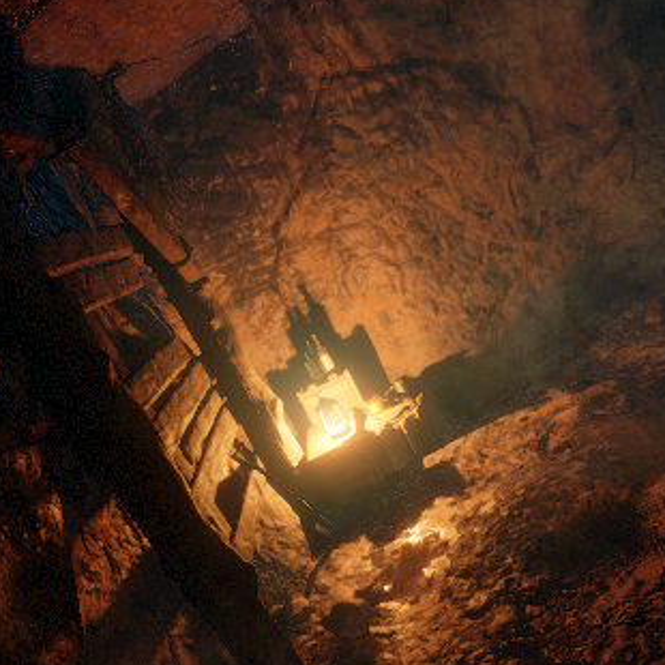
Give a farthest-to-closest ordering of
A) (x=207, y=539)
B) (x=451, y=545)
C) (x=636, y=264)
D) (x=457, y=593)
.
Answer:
(x=636, y=264) > (x=451, y=545) > (x=457, y=593) > (x=207, y=539)

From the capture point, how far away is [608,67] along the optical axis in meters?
7.92

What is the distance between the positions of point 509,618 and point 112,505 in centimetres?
287

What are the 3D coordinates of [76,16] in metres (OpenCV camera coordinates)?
(-1.77, -2.12, 5.36)

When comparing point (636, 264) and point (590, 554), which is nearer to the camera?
point (590, 554)

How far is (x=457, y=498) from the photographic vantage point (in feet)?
18.4

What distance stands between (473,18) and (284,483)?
17.1 feet

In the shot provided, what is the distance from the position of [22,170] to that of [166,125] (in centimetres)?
338

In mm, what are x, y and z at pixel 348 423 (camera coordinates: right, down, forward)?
(174, 1003, 7356)

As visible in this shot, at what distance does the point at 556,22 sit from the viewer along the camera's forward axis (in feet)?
25.3

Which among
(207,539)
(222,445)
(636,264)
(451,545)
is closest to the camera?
(207,539)

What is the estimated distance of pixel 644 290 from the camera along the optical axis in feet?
28.8

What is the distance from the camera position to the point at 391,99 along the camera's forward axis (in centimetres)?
785

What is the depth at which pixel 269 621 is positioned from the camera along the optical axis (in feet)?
12.2

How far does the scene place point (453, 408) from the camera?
7.91 m

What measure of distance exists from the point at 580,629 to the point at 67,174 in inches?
256

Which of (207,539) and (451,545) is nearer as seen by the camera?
(207,539)

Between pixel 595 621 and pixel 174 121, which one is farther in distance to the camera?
pixel 174 121

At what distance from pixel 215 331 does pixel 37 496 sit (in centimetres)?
358

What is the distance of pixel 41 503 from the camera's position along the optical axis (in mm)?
3386

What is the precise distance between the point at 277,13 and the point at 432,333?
142 inches

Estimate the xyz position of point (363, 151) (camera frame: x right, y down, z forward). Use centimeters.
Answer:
(35, -190, 802)

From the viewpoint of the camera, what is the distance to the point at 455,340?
27.0ft
